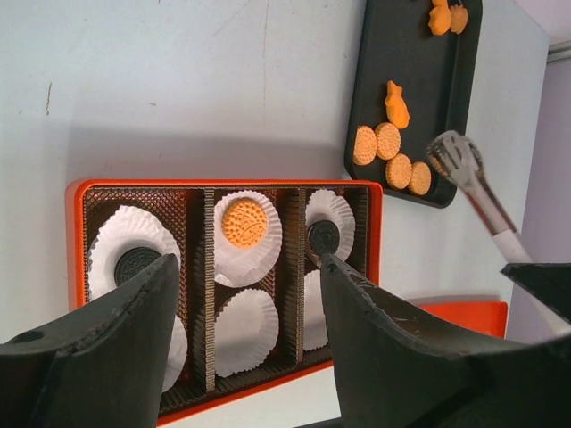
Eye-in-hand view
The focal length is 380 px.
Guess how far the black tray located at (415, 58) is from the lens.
537 millimetres

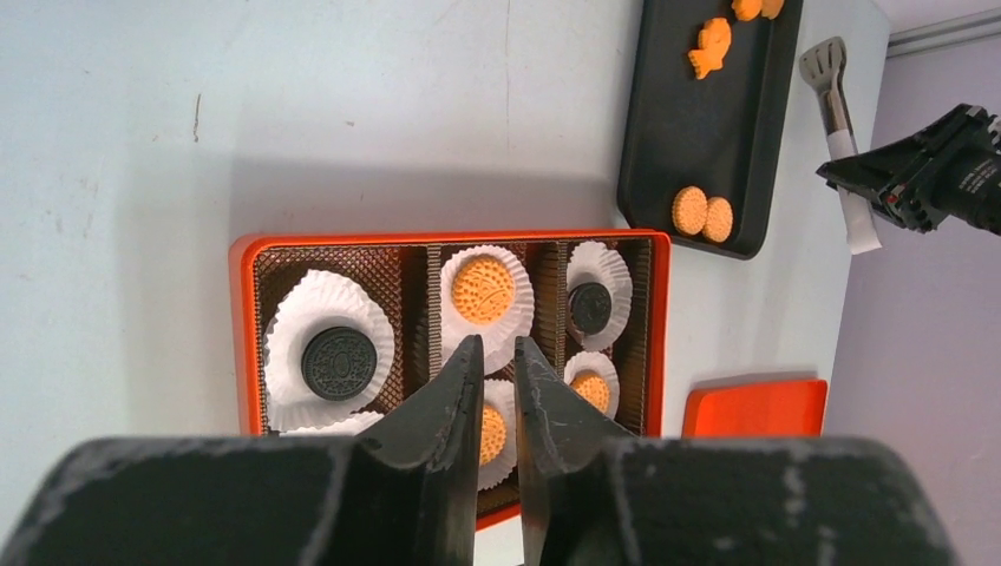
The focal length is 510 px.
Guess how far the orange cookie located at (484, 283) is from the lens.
367 millimetres

